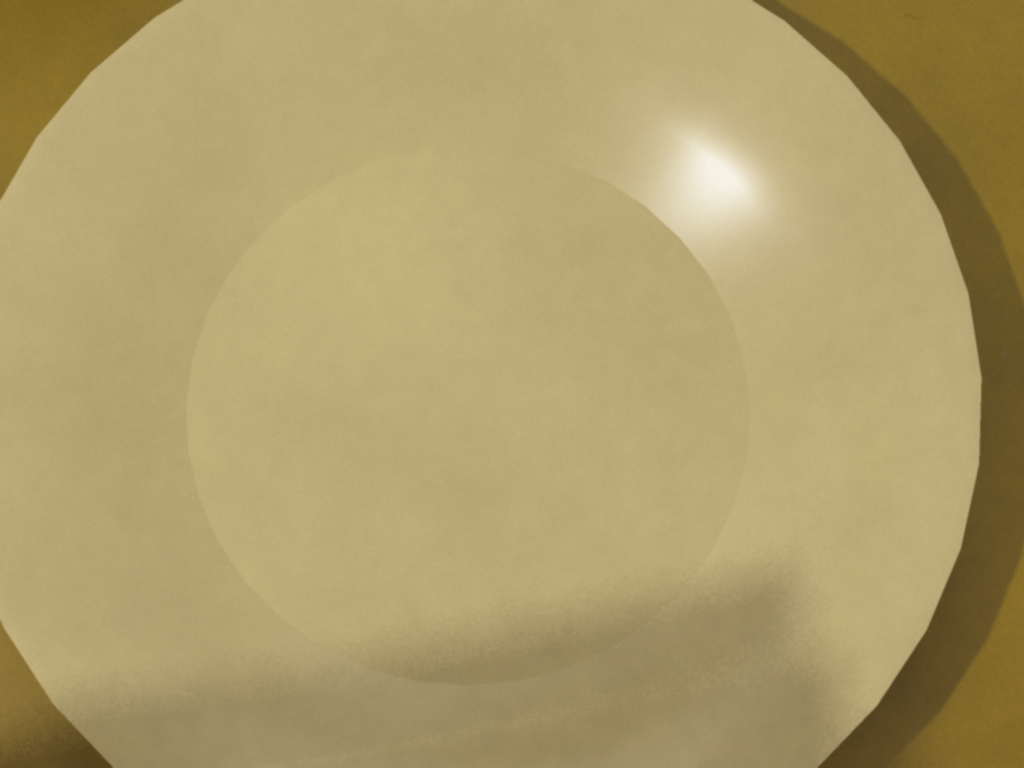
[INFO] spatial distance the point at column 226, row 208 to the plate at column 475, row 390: 6.4 centimetres
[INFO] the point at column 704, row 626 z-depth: 46.2 centimetres
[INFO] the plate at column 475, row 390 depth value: 48.0 centimetres
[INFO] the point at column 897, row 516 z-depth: 45.7 centimetres
